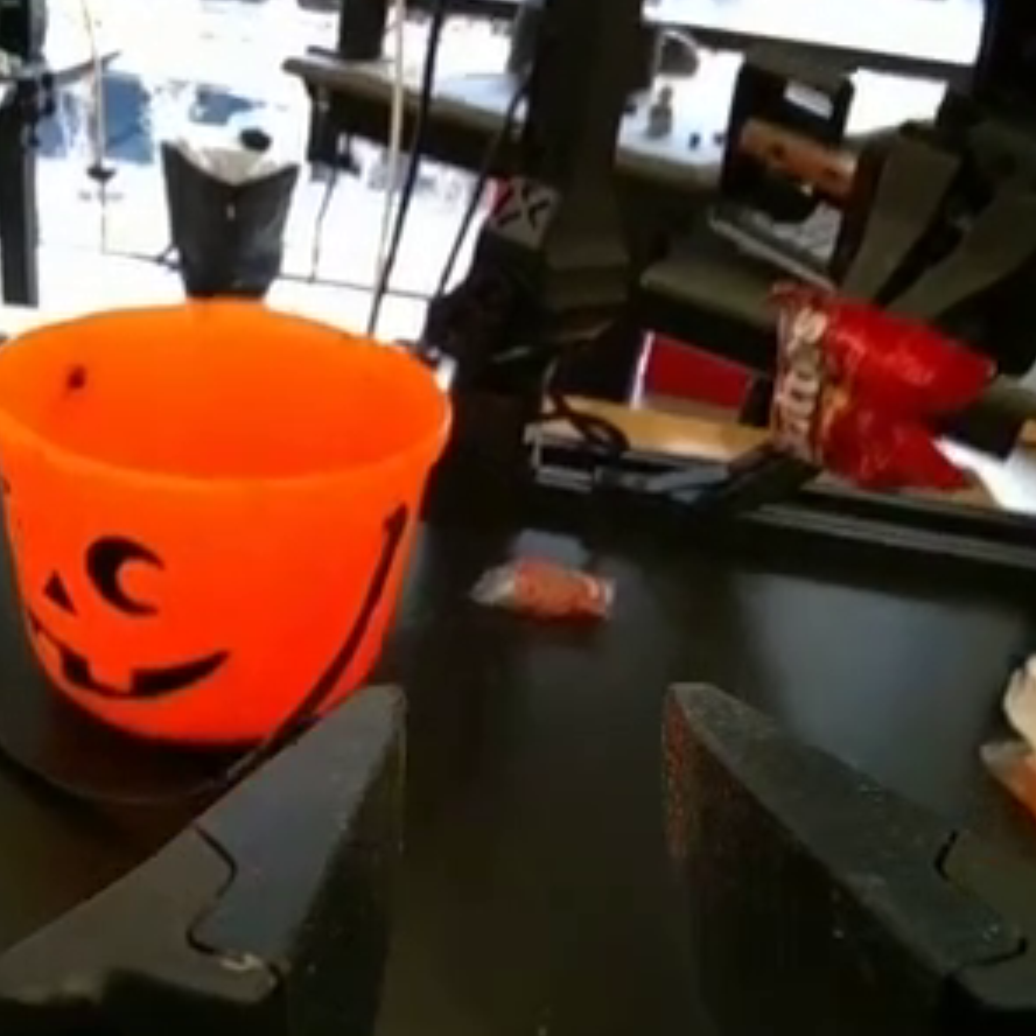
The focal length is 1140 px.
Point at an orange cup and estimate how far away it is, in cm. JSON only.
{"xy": [208, 519], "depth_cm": 36.8}
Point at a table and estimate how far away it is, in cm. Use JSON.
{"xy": [575, 834], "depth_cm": 44.0}
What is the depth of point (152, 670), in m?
0.411
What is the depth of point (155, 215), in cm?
352.3
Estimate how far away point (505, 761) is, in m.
0.471
